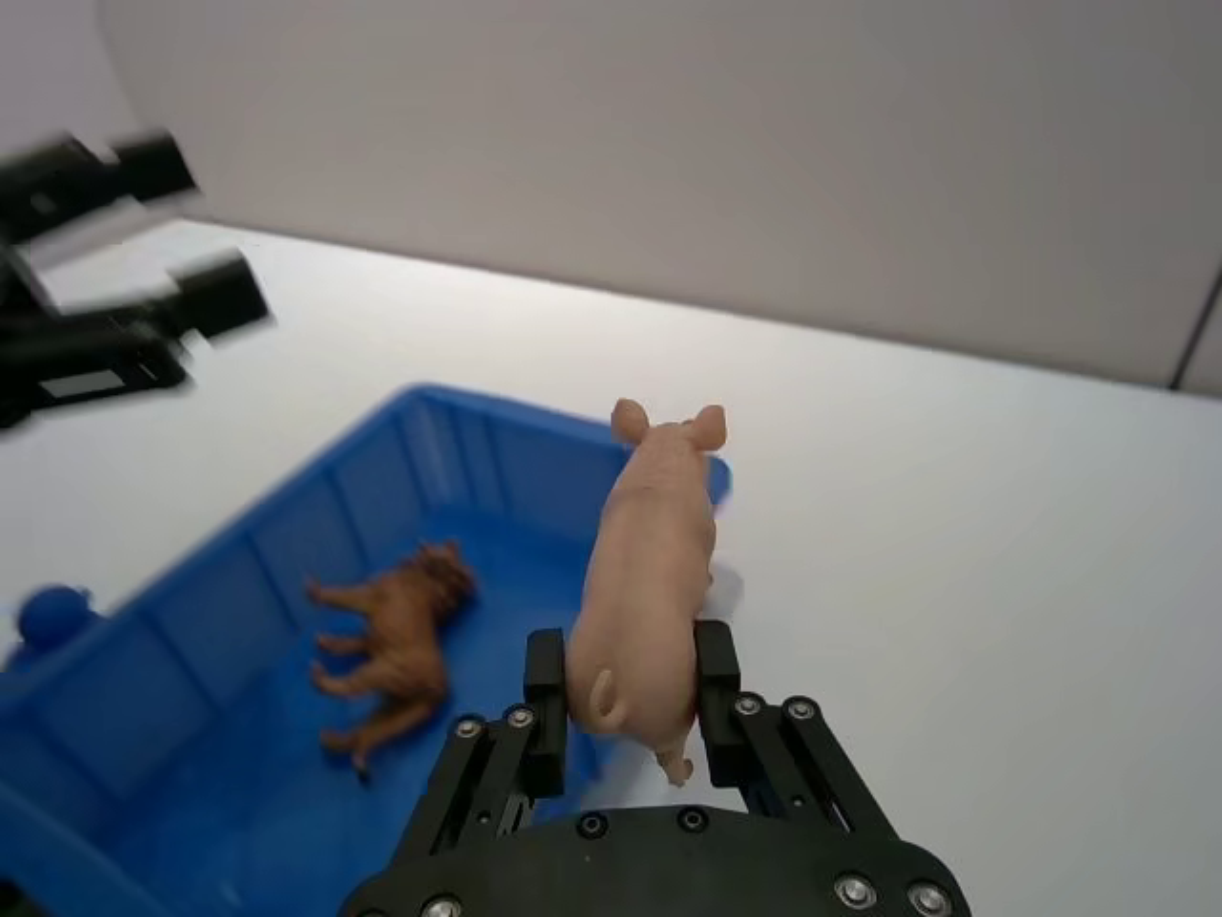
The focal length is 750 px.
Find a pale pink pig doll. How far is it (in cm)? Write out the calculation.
Pixel: (631, 667)
Endpoints: (586, 583), (703, 595)
Apparent size = sqrt((703 - 586)**2 + (595 - 583)**2) = 118 px
Physical size ~ 2.7 cm
Depth = focal length * physical size / apparent size = 750 * 2.7 / 118 = 17.2 cm
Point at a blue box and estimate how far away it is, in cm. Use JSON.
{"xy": [172, 788], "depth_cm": 29.2}
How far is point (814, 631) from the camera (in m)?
0.333
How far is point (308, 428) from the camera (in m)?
0.496
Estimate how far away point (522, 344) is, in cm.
55.3
